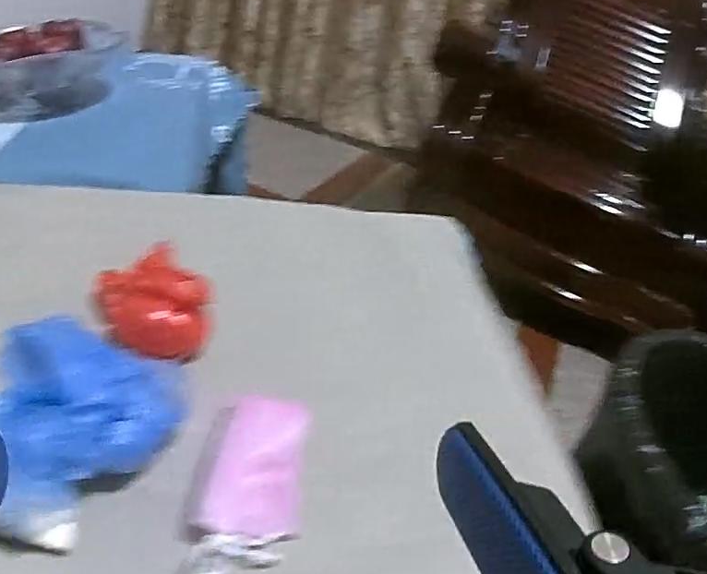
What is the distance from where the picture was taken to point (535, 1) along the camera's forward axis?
1.581 meters

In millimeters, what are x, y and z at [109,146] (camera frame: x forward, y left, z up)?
(557, 258, 154)

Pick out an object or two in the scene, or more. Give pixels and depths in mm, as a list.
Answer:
- red bag (155, 304): 306 mm
- crumpled blue plastic bag (81, 405): 211 mm
- pink face mask (252, 474): 249 mm
- bin (681, 414): 434 mm

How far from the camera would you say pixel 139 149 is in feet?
1.868

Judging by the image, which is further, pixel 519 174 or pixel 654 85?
pixel 654 85

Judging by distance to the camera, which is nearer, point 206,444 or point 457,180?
point 206,444

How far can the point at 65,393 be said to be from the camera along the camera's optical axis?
208 millimetres

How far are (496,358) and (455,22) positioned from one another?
1.061 m

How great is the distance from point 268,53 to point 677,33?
1601 mm

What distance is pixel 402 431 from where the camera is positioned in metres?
0.320

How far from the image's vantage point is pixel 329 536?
251mm

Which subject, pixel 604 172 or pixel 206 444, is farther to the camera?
pixel 604 172

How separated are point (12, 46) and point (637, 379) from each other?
76.9cm

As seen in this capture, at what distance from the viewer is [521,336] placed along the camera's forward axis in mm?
1342

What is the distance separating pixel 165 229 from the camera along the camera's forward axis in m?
0.437

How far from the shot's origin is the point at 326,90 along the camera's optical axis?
221.0 cm

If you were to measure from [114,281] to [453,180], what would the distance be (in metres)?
1.095

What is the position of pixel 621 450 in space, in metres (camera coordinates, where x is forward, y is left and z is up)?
(0.308, -0.167, -0.096)
